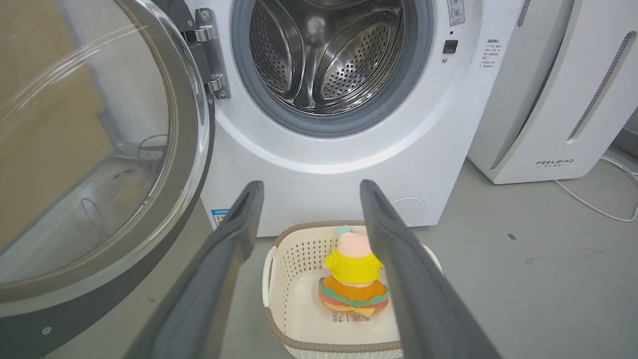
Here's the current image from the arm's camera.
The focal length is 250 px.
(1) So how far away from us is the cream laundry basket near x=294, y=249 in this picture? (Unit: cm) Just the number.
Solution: 53.4
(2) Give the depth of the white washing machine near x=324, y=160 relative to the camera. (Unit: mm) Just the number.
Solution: 536
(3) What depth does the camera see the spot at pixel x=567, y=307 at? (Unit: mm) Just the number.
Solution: 501
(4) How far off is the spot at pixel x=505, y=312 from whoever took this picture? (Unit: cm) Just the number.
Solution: 50.7
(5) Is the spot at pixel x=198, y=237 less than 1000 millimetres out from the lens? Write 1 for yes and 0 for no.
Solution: 1
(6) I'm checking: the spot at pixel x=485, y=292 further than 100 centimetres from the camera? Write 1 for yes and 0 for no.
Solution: 0
